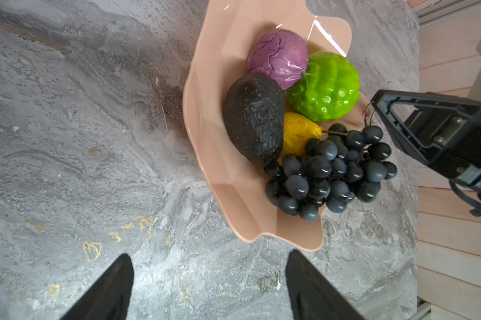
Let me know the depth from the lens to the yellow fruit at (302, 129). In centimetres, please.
Approx. 21.8 cm
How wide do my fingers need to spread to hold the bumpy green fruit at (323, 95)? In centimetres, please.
Approx. 6.0 cm
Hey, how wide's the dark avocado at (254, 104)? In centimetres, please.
Approx. 5.8 cm
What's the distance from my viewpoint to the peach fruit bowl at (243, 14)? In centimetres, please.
Approx. 20.1 cm
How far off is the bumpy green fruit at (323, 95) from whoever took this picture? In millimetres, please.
Approx. 213 mm
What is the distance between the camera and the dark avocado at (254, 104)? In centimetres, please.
Approx. 18.8 cm
